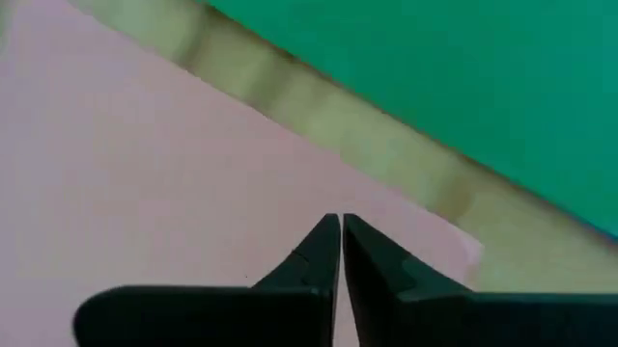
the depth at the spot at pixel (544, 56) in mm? 143 millimeters
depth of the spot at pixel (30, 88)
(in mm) 208 millimeters
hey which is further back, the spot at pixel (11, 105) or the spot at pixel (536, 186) the spot at pixel (11, 105)
